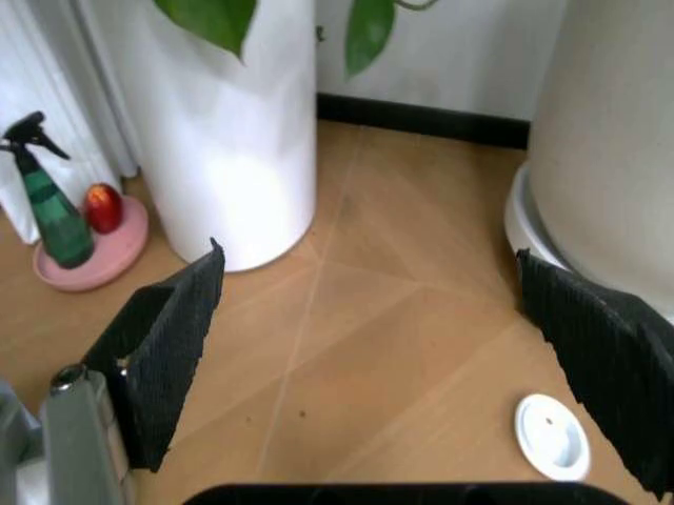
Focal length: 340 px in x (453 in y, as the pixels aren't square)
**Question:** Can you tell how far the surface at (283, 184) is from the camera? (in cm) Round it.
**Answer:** 62 centimetres.

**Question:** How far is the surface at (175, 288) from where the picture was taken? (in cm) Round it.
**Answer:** 9 centimetres.

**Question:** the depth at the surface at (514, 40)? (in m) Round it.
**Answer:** 0.80 metres.

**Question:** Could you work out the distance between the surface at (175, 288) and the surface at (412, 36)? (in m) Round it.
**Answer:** 0.91 metres.

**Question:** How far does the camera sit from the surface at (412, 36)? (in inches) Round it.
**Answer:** 34 inches.

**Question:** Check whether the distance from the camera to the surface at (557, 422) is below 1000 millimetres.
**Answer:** Yep.

